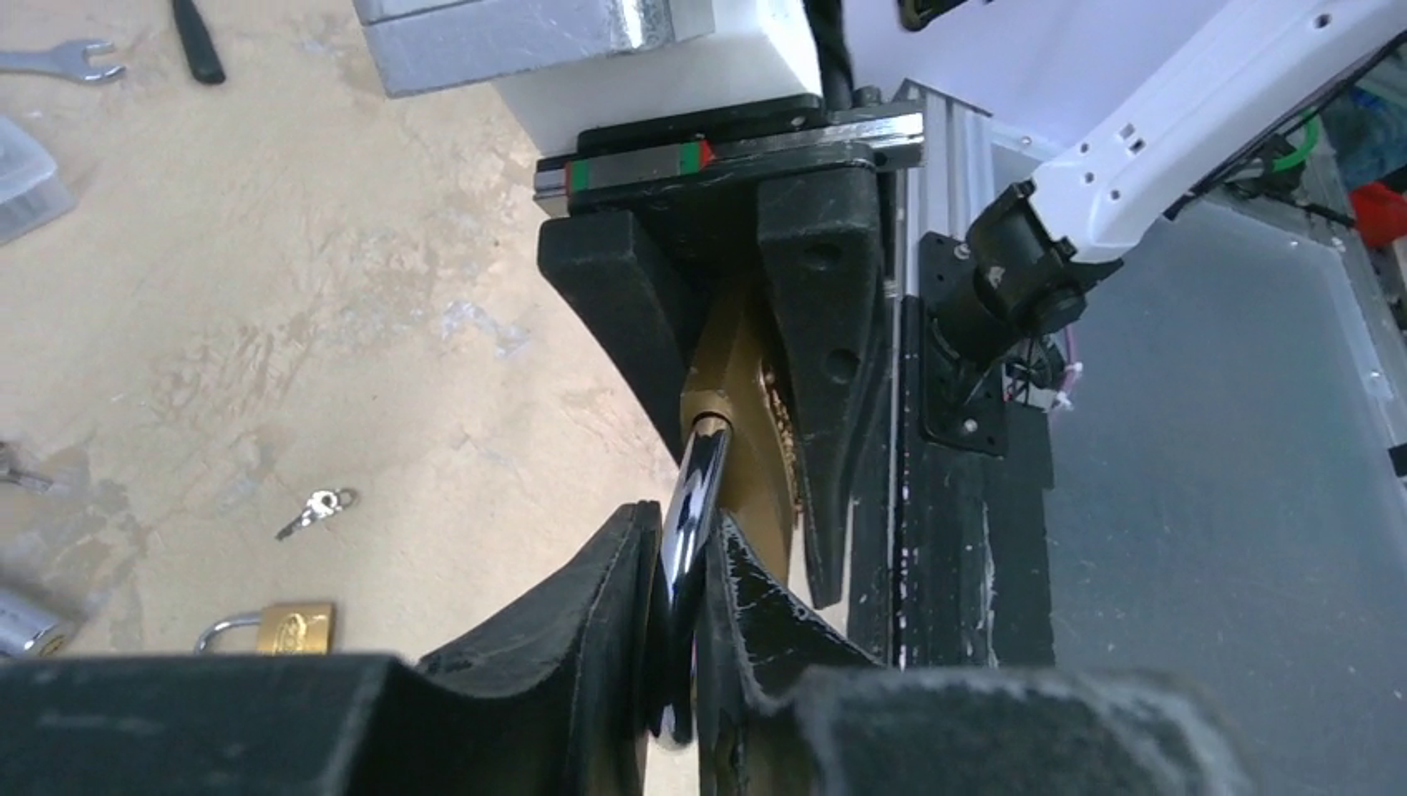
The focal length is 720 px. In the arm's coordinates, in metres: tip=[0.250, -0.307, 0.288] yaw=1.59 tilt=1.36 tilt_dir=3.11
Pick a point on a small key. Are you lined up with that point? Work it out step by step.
Small key: at (329, 501)
Spot straight below the gripper: (677, 519)
Offset right in the image ≈ -0.135 m
Offset up in the image ≈ 0.090 m
Image right, in the arm's axes = (cos(yaw), sin(yaw)) = (cos(1.59), sin(1.59)) = (-0.019, 1.000)
Image up, in the arm's axes = (-sin(yaw), cos(yaw)) = (-1.000, -0.019)
Move = offset right · image right + offset up · image up = -0.135 · (-0.019, 1.000) + 0.090 · (-1.000, -0.019) = (-0.087, -0.137) m
Goal = tip + move = (0.250, -0.307) + (-0.087, -0.137) = (0.163, -0.444) m
Length of the move = √((-0.087)² + (-0.137)²) = 0.162 m
Lined up (within 0.02 m)? 0.162 ≥ 0.02, so no
